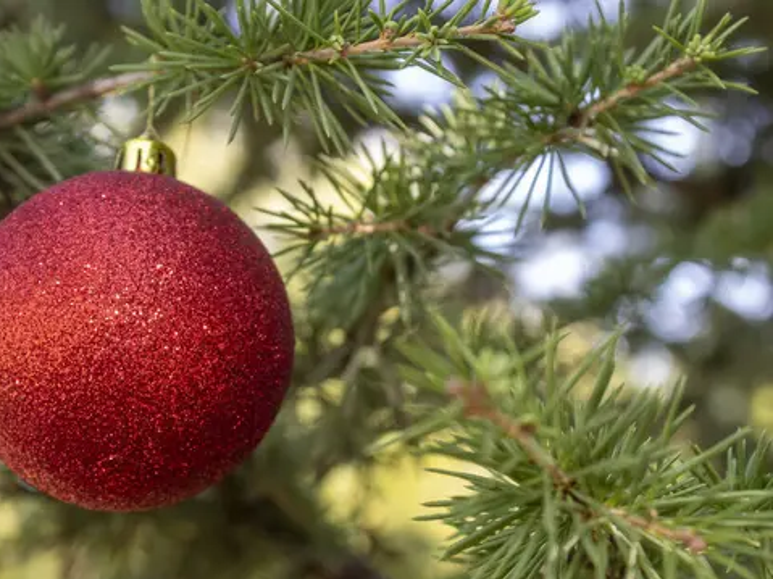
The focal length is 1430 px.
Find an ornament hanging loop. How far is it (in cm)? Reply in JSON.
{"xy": [147, 149], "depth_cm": 25.2}
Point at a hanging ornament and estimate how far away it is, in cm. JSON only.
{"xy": [121, 336], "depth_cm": 21.8}
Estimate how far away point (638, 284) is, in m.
0.356
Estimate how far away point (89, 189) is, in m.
0.230
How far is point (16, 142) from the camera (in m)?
0.283
